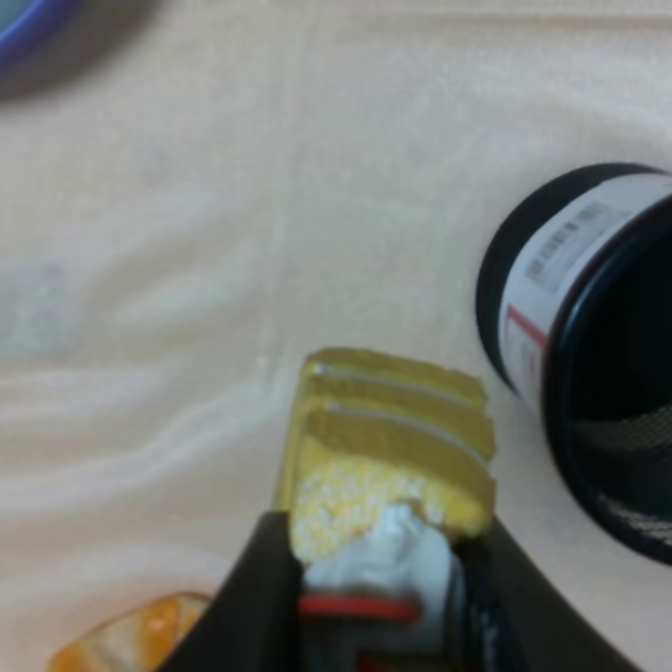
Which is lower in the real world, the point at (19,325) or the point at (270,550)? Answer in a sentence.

It's the point at (19,325).

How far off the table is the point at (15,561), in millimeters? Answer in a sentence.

Its height is 0mm.

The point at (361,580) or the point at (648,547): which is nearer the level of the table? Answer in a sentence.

It's the point at (648,547).

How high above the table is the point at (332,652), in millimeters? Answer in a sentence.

It's 190mm up.

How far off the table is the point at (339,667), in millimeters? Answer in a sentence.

Its height is 191mm.

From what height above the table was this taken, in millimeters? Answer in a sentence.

The camera is at 273mm.

